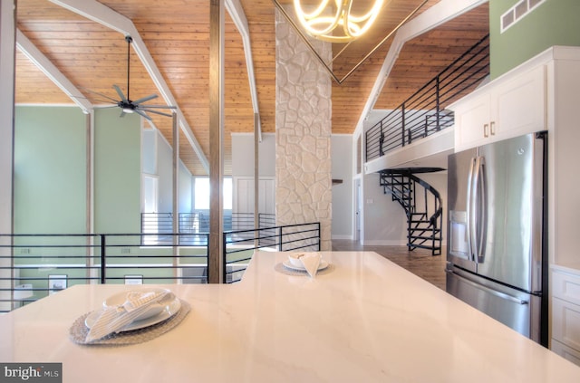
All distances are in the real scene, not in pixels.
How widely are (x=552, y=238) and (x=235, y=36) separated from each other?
5.29m

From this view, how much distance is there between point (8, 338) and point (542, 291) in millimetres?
2615

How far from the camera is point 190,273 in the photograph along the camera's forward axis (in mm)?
8914

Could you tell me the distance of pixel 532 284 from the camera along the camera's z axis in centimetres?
170

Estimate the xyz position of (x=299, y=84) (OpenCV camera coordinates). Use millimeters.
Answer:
(153, -1723, 4102)

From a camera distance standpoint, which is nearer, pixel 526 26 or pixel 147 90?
pixel 526 26

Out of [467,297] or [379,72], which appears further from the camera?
[379,72]

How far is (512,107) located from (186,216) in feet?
29.2

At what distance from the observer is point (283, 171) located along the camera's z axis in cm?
409

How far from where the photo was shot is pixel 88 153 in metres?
6.22

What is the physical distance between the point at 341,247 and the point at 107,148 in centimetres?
643

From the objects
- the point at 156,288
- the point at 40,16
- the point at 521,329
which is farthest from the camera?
the point at 40,16

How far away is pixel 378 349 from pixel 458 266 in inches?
88.4

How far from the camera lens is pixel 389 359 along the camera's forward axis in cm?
60

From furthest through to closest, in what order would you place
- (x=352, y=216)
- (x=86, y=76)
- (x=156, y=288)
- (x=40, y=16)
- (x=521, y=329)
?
1. (x=352, y=216)
2. (x=86, y=76)
3. (x=40, y=16)
4. (x=521, y=329)
5. (x=156, y=288)

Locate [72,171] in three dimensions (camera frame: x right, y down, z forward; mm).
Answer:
(-5303, -485, 6195)

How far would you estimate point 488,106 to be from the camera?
87.7 inches

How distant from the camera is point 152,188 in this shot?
795 cm

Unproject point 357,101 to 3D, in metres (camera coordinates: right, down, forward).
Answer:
(1.70, -2.25, 6.40)

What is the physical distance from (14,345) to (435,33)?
20.4 ft

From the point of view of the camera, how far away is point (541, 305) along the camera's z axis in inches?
65.6

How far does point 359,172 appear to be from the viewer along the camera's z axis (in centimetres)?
761
